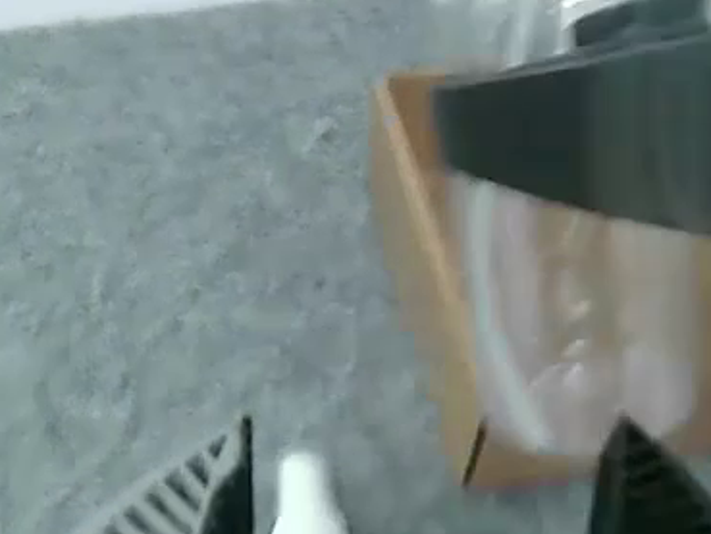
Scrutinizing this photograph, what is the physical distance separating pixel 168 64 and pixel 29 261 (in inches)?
5.57

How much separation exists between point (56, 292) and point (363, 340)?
0.127m

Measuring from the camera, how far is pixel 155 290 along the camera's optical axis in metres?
0.355

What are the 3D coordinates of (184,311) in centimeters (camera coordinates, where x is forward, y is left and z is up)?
(34.9, 6.9, -1.8)

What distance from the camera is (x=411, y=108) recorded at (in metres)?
0.383

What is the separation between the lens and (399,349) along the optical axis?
344 mm

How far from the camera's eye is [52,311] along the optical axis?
0.349 m

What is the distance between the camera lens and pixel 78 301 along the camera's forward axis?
35.1 cm

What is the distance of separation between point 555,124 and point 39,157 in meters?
0.334

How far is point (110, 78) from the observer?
0.445 metres

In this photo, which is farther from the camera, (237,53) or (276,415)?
(237,53)

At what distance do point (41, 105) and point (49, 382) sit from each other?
0.534 feet

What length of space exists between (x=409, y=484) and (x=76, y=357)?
5.44 inches

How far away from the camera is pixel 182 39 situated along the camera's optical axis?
1.535 ft

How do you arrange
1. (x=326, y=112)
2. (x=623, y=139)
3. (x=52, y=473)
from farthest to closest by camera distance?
(x=326, y=112) > (x=52, y=473) > (x=623, y=139)

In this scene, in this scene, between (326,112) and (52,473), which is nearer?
(52,473)

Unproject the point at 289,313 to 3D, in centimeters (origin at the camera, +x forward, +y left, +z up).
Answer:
(35.4, 2.7, -1.9)

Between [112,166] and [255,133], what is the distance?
0.226ft

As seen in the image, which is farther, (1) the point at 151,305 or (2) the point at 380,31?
(2) the point at 380,31

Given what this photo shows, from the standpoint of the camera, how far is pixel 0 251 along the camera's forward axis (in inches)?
14.38

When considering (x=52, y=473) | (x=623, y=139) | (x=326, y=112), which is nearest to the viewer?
(x=623, y=139)

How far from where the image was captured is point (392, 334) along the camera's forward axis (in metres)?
0.348

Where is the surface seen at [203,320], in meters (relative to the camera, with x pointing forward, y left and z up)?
(0.347, 0.061, -0.022)
